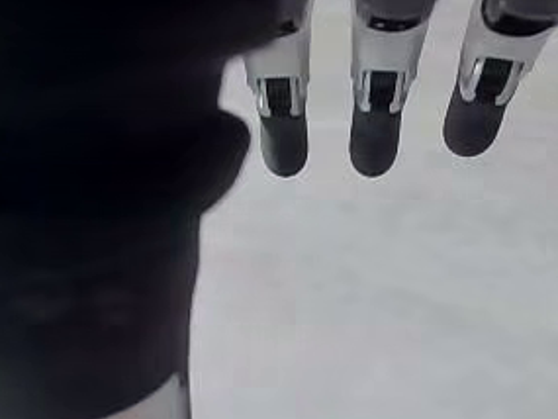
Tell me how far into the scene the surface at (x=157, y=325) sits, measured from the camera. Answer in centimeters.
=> about 6.7 centimeters
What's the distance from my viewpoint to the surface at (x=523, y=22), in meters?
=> about 0.116 meters
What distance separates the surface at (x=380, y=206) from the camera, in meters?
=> about 0.329 meters
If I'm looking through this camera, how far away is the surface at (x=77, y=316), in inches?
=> about 2.3 inches
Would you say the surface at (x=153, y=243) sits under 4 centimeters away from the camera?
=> no
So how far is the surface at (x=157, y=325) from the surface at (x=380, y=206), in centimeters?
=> about 27.2 centimeters
